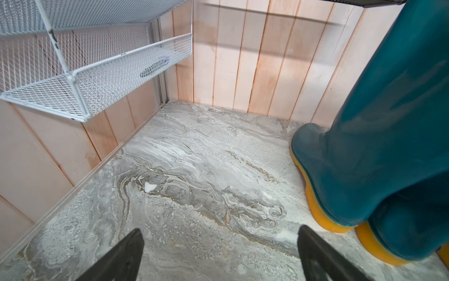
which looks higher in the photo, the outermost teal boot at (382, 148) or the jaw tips the outermost teal boot at (382, 148)
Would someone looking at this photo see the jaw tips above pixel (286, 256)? yes
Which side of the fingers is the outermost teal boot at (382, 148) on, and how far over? 6.5 inches to the right
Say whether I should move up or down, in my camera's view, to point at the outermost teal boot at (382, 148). up
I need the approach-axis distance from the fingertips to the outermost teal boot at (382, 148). 3.1 inches
